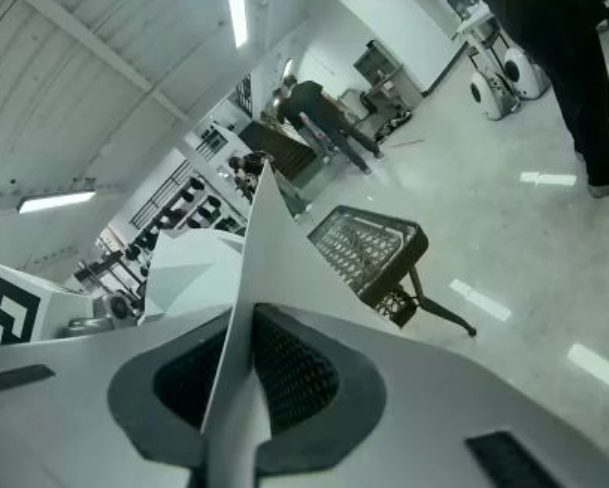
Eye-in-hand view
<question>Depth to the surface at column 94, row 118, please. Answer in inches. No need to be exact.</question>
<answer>63 inches.</answer>
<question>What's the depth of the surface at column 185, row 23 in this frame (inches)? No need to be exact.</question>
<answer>59 inches.</answer>
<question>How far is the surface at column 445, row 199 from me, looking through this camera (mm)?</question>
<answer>1626 millimetres.</answer>
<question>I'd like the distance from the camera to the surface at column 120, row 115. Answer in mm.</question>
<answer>1929 millimetres.</answer>
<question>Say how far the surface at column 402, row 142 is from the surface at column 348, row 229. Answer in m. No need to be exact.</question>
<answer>2.67 metres.</answer>
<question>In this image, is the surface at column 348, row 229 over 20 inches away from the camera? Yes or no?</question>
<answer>Yes.</answer>
